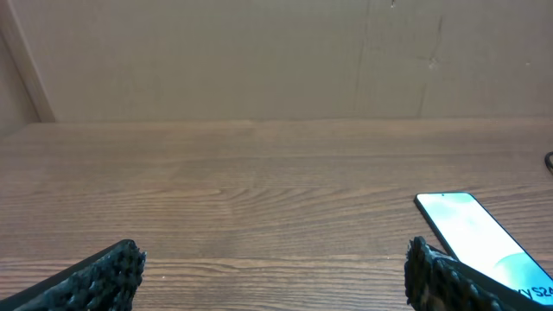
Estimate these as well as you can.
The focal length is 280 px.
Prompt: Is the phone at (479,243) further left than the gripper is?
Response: No

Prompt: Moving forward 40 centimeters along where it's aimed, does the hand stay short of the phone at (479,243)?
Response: No

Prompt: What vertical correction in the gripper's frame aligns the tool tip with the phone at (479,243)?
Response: Down: 14.5 centimeters

